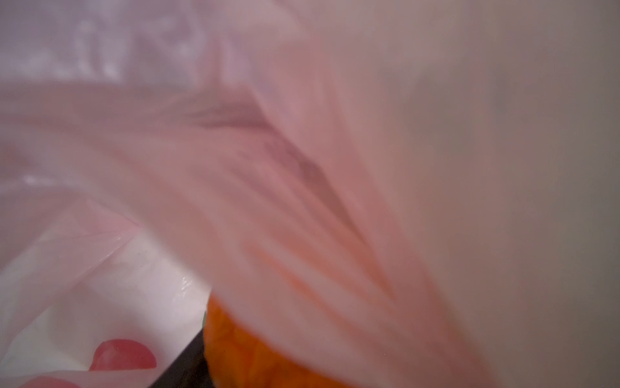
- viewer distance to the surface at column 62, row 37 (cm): 19.0
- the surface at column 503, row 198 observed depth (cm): 11.5
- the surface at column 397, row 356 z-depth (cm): 7.0
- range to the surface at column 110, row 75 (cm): 17.4
